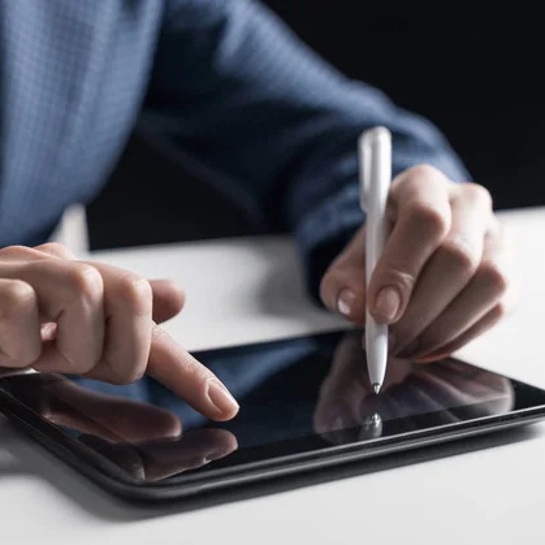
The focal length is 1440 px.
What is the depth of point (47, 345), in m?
0.678
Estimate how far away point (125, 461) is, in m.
0.607
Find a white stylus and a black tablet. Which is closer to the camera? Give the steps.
White stylus: pixel (376, 236), depth ~ 77.9 cm
Black tablet: pixel (271, 418), depth ~ 65.5 cm
Compare the depths: 65.5 < 77.9
Closer: black tablet
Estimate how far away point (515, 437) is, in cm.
65.7
